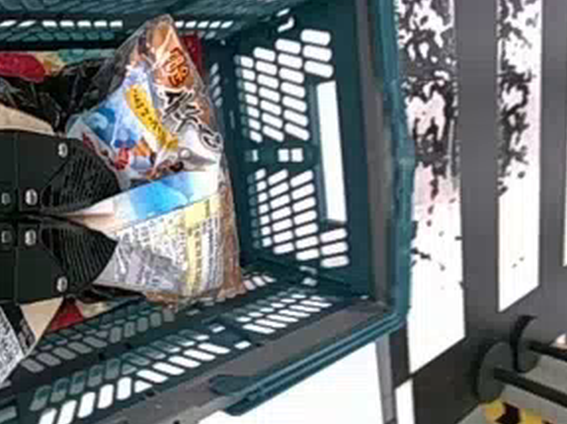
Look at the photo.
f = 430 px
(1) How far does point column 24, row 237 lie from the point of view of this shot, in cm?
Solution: 16.2 cm.
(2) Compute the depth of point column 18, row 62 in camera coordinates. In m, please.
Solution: 0.248 m.
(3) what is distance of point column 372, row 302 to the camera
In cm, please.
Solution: 32.9 cm.
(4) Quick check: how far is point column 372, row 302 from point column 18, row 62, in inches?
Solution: 11.4 in.
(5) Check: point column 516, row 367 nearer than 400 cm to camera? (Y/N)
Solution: Y.
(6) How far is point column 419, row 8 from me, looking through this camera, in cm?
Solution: 167.7 cm.
